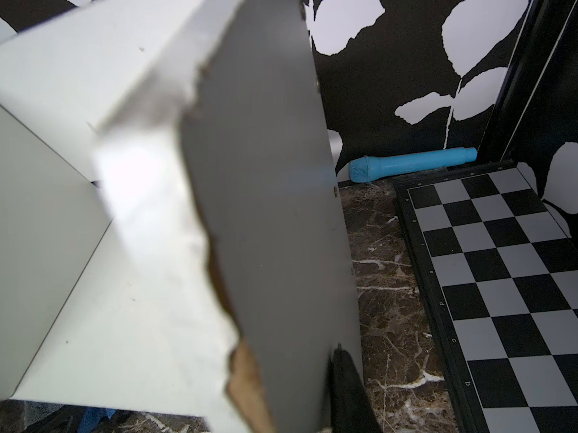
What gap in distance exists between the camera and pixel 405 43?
1.083 feet

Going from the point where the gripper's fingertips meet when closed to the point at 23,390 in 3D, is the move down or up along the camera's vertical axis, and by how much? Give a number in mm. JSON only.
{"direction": "down", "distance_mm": 48}

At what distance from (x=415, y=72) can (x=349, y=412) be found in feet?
1.385

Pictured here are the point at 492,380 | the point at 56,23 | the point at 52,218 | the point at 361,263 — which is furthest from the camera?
the point at 361,263

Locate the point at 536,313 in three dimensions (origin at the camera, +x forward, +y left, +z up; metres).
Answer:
(0.249, -0.275, -0.100)

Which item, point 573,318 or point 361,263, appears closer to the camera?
point 573,318

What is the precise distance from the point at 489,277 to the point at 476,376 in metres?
0.110

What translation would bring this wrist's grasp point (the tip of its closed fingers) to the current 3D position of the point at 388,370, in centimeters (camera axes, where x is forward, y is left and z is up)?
(20.6, -11.7, -13.0)

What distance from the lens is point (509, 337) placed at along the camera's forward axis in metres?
0.246

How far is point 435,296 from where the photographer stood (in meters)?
0.291

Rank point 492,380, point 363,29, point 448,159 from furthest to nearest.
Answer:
point 448,159
point 363,29
point 492,380

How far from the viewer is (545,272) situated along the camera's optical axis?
0.266m

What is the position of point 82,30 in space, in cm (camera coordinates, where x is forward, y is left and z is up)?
(12.2, 9.6, 8.1)

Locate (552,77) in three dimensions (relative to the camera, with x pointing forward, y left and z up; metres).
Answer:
(0.307, -0.354, 0.175)

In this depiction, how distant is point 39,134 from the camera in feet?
0.637

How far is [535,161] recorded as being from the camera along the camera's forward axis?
13.83 inches

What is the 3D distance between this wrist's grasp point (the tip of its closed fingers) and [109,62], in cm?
16.7

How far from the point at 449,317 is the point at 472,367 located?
0.163 ft

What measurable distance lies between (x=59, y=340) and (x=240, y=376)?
0.202 metres

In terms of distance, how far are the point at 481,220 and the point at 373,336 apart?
21.5 centimetres

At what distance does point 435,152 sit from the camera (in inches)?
17.57

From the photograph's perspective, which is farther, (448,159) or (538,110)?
(448,159)

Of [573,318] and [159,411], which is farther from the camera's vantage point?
[573,318]

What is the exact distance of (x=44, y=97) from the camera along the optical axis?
0.159m

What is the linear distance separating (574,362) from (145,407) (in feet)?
1.217

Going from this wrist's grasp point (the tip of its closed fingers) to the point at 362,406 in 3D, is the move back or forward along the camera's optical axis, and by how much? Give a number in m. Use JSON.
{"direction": "back", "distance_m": 0.025}

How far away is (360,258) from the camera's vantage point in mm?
394
